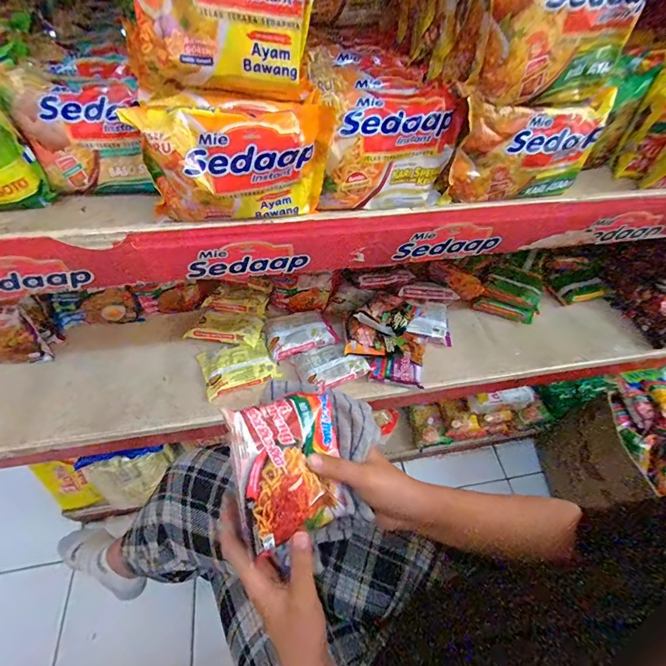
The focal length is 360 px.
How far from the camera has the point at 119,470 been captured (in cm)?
81.4

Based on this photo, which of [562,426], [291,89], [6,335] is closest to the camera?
[291,89]

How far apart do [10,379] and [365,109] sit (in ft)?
2.417

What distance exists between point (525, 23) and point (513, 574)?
517mm

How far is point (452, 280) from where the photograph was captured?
2.578 ft

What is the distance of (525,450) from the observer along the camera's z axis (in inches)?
43.61

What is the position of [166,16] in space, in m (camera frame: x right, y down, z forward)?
(-0.115, -0.218, 0.249)

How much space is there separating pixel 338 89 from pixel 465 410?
0.891m

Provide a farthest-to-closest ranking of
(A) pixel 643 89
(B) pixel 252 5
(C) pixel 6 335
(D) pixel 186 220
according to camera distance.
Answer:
(C) pixel 6 335, (A) pixel 643 89, (D) pixel 186 220, (B) pixel 252 5

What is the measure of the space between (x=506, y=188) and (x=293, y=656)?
1.491 feet

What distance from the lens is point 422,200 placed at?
1.210ft

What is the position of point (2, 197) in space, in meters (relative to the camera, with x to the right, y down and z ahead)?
(-0.297, -0.121, 0.324)

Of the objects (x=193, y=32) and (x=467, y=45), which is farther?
(x=467, y=45)

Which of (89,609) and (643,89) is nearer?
(643,89)

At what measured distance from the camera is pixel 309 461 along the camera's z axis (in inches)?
12.66

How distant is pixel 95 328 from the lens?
0.779 meters

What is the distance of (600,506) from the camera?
84.7 centimetres

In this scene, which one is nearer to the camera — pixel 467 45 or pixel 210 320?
pixel 467 45

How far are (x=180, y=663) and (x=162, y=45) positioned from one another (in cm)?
115.2

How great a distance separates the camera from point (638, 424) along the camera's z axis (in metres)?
0.830

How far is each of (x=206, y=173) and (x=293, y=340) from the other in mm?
451

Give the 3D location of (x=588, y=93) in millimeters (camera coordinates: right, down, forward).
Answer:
(226, -211, 318)

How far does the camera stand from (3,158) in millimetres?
306
